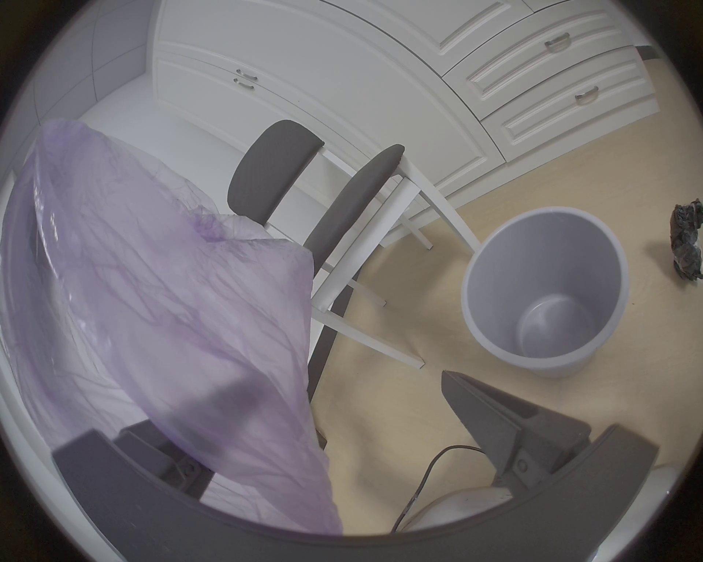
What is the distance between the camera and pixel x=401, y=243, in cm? The image puts pixel x=401, y=243 at a depth of 102.1 cm.
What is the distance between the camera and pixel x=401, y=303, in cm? The image puts pixel x=401, y=303 at a depth of 76.2 cm.
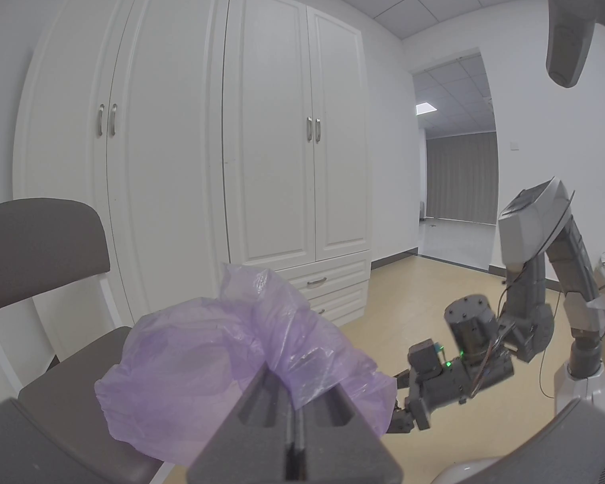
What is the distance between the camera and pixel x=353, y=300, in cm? The image puts pixel x=353, y=300 at a depth of 118.2 cm.
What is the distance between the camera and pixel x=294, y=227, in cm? The image puts pixel x=294, y=227 at a depth of 88.6 cm.
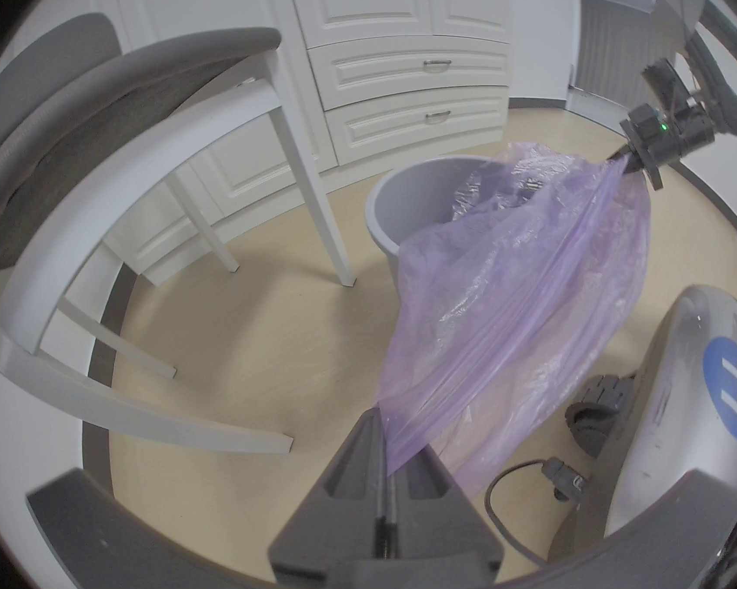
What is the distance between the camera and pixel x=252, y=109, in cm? The image puts pixel x=252, y=109 at a depth of 17.5 cm.
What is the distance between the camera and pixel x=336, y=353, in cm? The image puts pixel x=336, y=353 at a depth of 39.5 cm.
